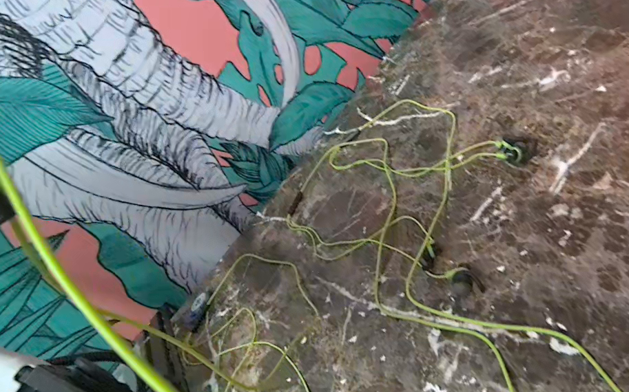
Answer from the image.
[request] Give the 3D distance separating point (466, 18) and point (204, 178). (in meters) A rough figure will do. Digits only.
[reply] 0.46
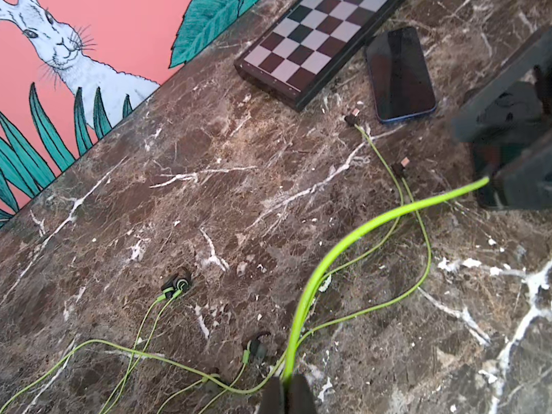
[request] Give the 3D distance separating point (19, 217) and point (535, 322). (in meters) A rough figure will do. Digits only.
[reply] 0.72
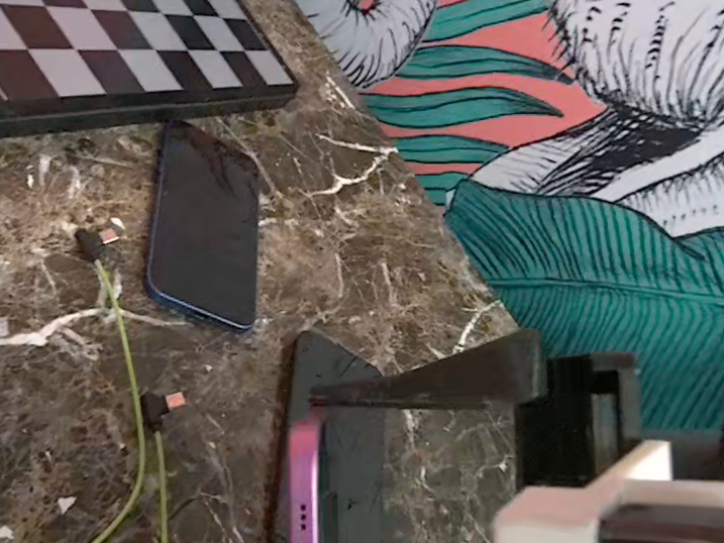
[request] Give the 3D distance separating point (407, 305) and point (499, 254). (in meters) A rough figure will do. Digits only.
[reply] 0.21
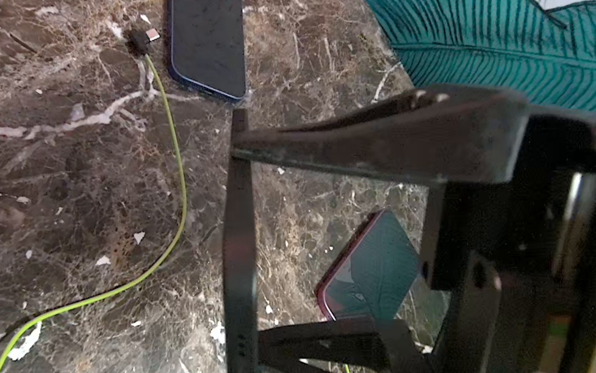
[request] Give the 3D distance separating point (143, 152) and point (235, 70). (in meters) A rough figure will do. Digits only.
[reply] 0.12
